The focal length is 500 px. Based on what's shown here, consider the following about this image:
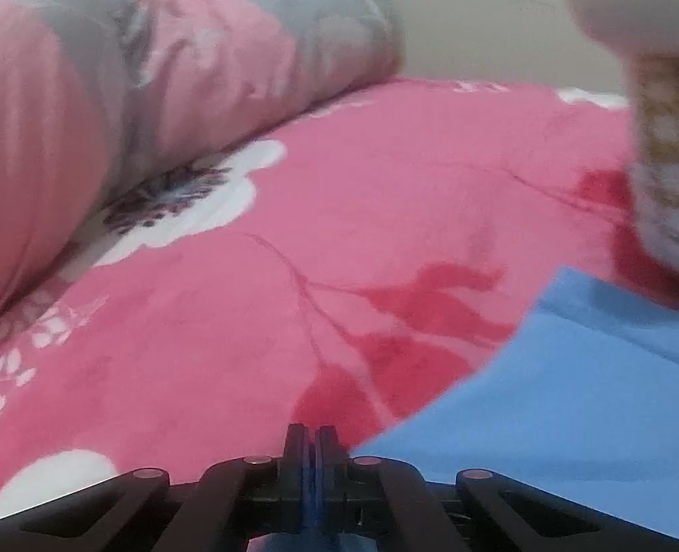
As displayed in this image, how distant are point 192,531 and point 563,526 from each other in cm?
6.3

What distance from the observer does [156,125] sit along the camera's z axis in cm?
40.8

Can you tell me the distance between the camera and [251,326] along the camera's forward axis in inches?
9.09

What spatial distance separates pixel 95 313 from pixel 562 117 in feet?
1.245

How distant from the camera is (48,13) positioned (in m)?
0.288

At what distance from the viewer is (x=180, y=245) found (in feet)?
1.072

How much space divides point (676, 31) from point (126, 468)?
0.757 feet

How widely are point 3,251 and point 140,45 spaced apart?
0.220 metres

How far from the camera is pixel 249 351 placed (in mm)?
216

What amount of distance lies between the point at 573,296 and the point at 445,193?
5.08 inches

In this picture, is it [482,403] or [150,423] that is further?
[150,423]

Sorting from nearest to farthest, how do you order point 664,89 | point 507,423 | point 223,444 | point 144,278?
point 664,89 → point 507,423 → point 223,444 → point 144,278

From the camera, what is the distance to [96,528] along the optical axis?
0.219 ft

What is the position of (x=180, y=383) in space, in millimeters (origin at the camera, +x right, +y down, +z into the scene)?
(-69, 47, 208)

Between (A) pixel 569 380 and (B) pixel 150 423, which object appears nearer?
(A) pixel 569 380

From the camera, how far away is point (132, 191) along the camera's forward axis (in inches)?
17.01

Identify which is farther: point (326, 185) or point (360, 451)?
point (326, 185)

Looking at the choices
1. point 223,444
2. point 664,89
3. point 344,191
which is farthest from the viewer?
point 344,191

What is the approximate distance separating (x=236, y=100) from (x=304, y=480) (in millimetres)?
427

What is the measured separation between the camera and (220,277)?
0.913 feet

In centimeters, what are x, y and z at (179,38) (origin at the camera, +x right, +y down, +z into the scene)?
(-14.6, -22.7, 41.8)

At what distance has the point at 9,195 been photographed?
0.893 ft

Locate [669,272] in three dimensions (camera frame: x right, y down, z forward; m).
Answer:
(0.151, -0.005, 0.194)
